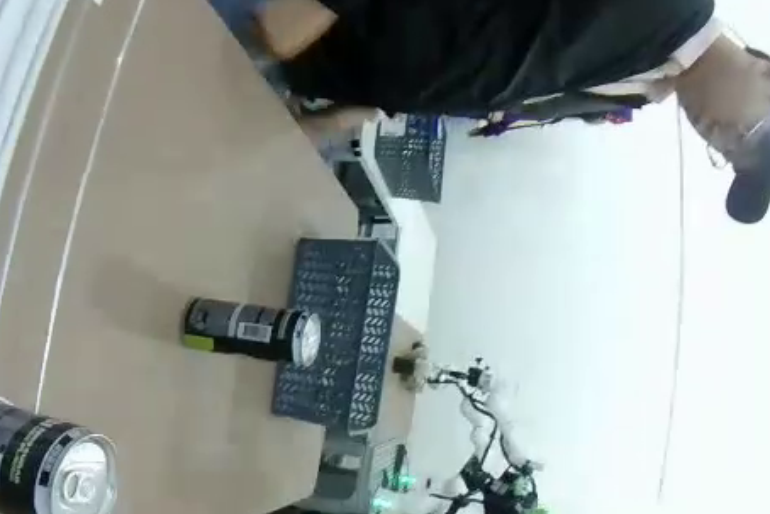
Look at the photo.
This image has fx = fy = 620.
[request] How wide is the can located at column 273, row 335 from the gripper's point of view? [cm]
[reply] 5.0 cm.
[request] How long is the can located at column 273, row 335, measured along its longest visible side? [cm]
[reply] 14.9 cm.
